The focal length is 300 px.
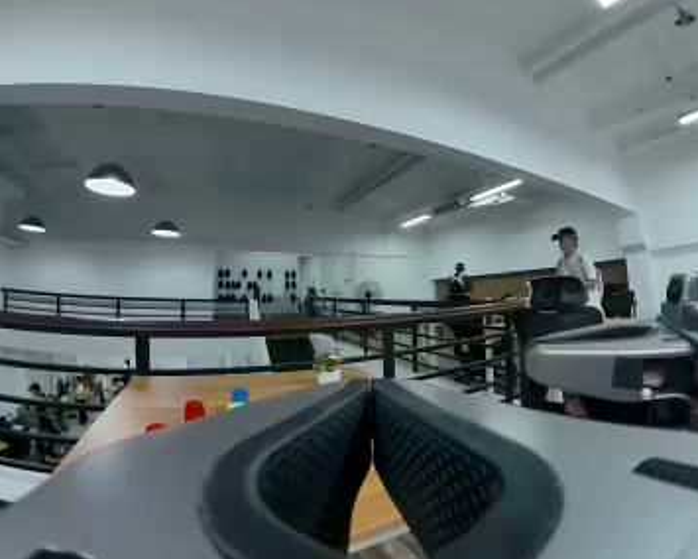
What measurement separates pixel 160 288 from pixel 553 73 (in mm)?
7144

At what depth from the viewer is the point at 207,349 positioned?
5711mm

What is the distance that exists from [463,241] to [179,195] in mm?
5717

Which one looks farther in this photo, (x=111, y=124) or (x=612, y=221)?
(x=612, y=221)

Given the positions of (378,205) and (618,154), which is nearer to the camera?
(618,154)

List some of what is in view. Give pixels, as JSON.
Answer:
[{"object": "cups", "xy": [197, 412]}]

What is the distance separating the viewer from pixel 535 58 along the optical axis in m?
2.279

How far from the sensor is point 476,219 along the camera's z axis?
18.152 feet

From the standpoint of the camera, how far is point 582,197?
280.0cm

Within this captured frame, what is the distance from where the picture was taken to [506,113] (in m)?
2.228

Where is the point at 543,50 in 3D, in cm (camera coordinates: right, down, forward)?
(203.1, -234.8, 216.8)

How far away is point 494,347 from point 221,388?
2423mm

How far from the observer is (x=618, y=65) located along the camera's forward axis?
198.4cm

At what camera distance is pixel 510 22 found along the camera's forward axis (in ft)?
6.275

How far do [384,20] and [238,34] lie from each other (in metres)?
1.170

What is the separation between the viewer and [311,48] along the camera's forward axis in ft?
4.962

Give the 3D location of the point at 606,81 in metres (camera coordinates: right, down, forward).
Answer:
(2.990, -2.208, 2.256)

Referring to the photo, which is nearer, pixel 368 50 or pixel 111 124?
pixel 368 50
